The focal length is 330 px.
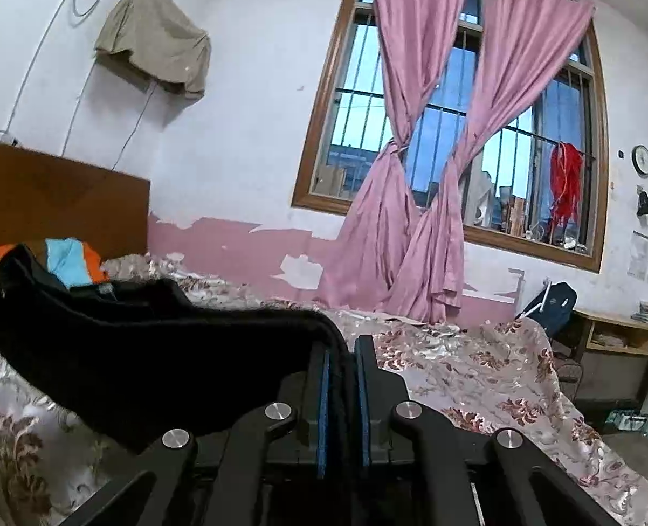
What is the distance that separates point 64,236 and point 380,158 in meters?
1.519

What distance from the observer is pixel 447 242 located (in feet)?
4.881

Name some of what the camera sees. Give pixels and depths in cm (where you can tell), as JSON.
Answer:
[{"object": "floral satin cover", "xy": [486, 372], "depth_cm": 104.4}, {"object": "garment", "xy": [145, 355]}, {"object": "brown headboard", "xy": [27, 204]}]

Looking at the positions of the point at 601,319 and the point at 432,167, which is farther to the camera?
the point at 432,167

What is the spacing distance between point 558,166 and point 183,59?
2177 mm

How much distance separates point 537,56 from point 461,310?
153.6 centimetres

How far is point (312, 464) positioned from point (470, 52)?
2.091 m

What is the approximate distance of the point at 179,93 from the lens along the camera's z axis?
64.69 inches

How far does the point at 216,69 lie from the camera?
1677 mm

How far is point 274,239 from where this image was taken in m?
1.677

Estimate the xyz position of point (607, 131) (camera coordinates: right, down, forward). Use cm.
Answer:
(172.5, -80.3, 135.2)

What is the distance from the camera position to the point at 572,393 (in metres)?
1.012

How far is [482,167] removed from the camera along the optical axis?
5.023ft

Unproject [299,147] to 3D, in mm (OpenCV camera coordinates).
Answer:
(-128, -592, 1638)

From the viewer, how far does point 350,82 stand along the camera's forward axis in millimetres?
1631

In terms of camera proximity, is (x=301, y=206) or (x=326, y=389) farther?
(x=301, y=206)

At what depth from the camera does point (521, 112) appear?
1.416 metres
